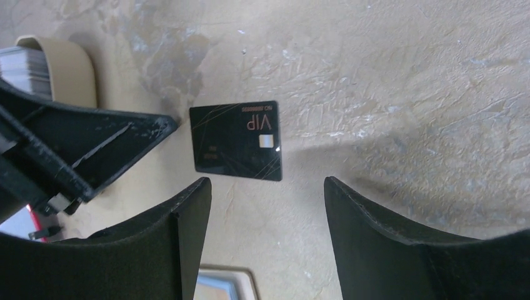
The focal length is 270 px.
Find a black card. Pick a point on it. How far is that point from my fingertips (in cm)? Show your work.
Where the fingertips would meet: at (267, 182), depth ≈ 15.0 cm
Black card: at (234, 128), depth ≈ 19.7 cm
Forward = object depth − fingertip depth = 19.7 − 15.0 = 4.7 cm
Right of the fingertips ≈ -2.4 cm
Down from the fingertips ≈ -3.4 cm
Straight-line distance = √(forward² + right² + down²) = √(4.7² + (-2.4)² + (-3.4)²) = 6.3 cm
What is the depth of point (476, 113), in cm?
11.9
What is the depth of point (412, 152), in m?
0.14
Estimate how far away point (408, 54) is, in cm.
12.9
